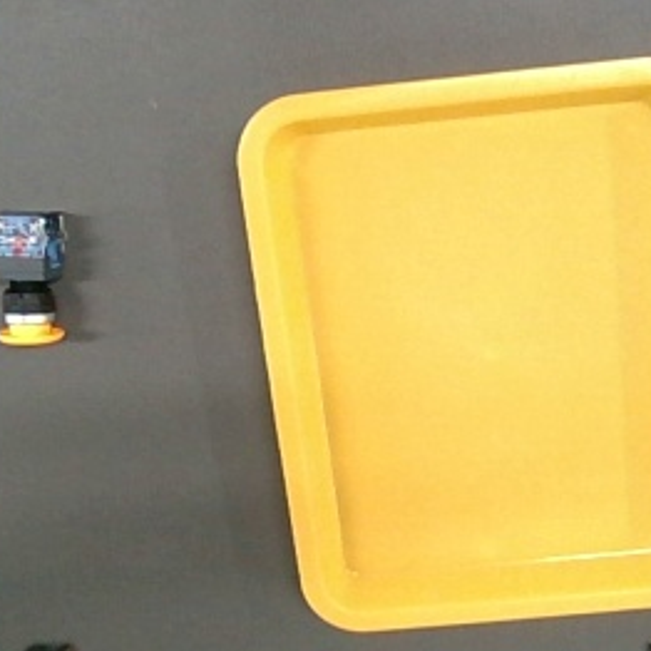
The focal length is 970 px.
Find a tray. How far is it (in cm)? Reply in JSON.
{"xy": [485, 247], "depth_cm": 57.5}
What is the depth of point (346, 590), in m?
0.62
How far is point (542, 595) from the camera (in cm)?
61.1
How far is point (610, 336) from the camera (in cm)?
58.7
